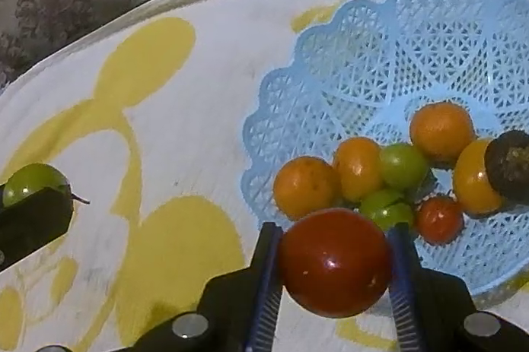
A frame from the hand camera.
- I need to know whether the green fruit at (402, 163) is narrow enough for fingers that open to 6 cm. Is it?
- Yes
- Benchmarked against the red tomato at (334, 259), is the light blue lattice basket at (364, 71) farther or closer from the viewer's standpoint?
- Farther
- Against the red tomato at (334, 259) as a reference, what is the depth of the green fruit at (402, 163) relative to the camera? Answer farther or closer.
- Farther
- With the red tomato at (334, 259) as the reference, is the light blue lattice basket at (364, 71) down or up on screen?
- Up
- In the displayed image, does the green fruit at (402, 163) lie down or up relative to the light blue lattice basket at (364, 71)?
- Down
